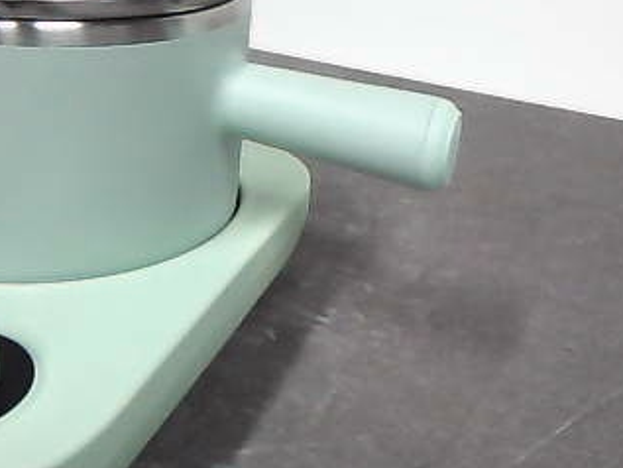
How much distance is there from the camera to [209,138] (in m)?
0.317

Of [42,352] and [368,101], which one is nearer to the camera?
[42,352]

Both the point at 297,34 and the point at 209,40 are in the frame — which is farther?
the point at 297,34

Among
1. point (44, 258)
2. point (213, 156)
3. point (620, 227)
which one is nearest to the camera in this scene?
point (44, 258)

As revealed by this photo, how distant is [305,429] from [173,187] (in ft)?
0.332

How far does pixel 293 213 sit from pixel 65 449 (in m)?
0.164

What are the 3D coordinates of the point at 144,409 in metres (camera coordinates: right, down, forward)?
(-0.049, 0.052, 0.263)

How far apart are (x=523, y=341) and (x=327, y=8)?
418mm

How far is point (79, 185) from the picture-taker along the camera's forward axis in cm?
29.0

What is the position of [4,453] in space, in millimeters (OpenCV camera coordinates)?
(-77, 56, 229)

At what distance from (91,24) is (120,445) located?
122 millimetres

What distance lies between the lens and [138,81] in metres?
0.285

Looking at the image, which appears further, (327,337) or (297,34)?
(297,34)

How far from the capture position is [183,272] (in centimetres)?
31.6

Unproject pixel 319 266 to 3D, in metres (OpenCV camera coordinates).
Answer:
(0.004, 0.016, 0.439)

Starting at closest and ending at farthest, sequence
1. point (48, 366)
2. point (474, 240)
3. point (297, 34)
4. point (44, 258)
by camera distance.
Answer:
point (48, 366)
point (44, 258)
point (474, 240)
point (297, 34)

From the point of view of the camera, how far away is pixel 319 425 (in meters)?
0.332

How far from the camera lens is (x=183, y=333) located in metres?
0.285

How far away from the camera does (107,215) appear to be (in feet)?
0.981

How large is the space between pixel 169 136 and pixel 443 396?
14.9cm

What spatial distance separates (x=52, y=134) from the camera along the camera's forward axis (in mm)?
279

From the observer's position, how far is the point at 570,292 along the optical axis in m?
0.438

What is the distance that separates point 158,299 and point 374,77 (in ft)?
1.524
